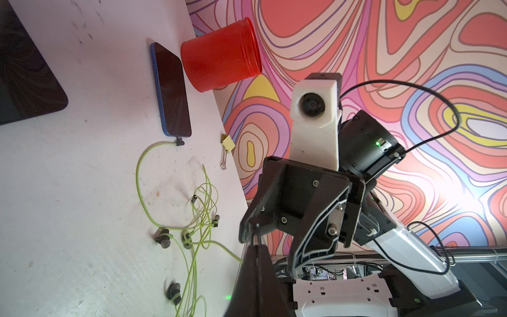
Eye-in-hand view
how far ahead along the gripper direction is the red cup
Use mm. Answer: Close to 347 mm.
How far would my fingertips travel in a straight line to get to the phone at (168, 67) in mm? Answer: Estimated at 332 mm.
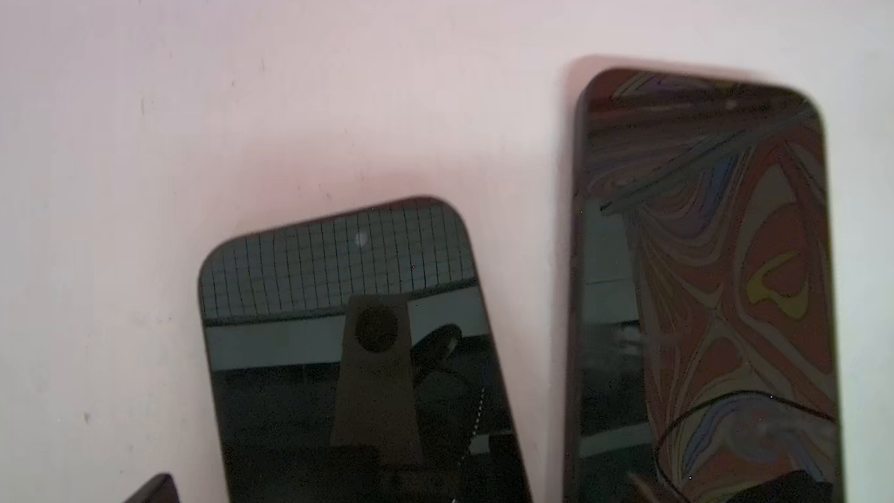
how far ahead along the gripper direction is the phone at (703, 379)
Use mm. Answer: Close to 30 mm.
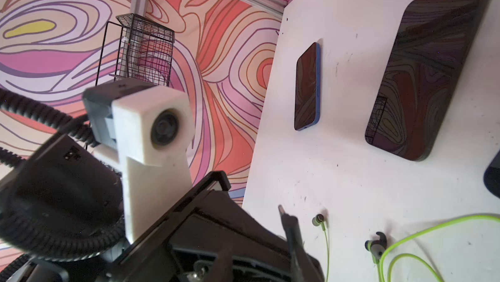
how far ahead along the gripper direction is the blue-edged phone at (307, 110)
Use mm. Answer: Close to 299 mm.
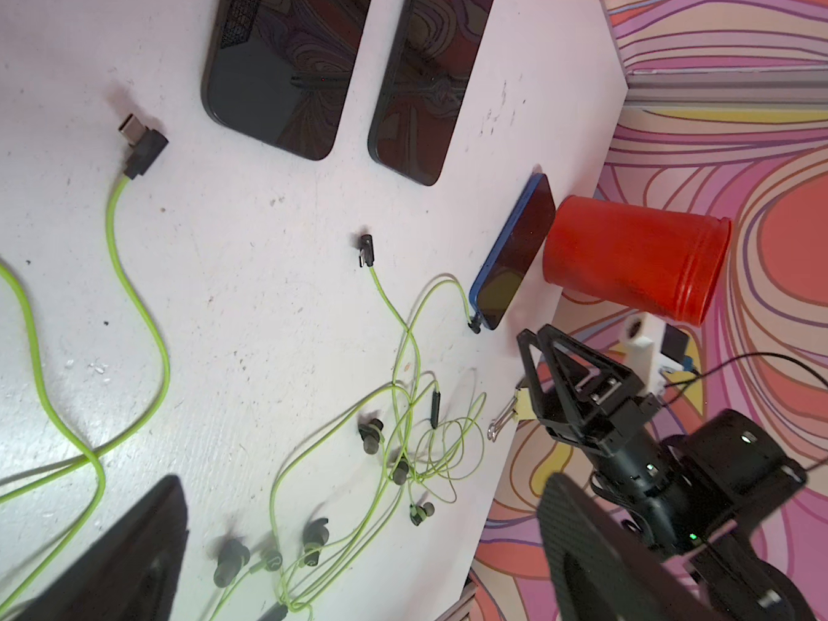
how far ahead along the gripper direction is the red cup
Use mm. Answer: Close to 312 mm.
